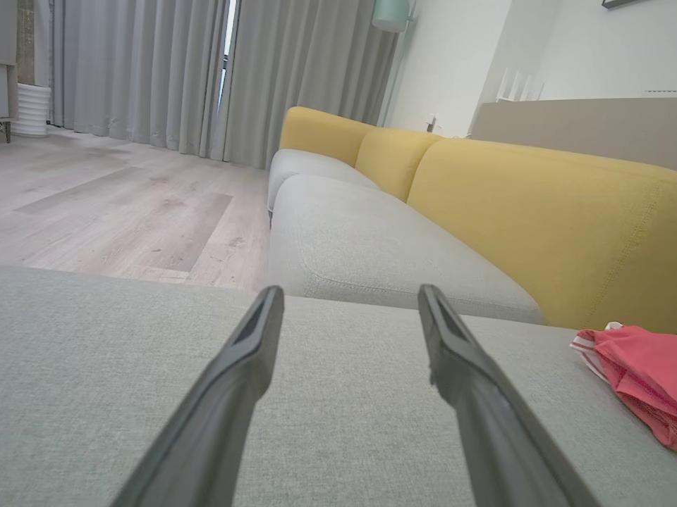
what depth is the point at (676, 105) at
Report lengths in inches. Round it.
34 inches

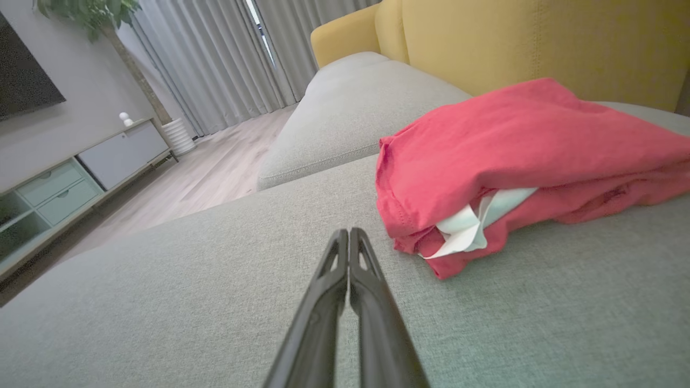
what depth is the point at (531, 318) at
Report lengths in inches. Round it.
6 inches

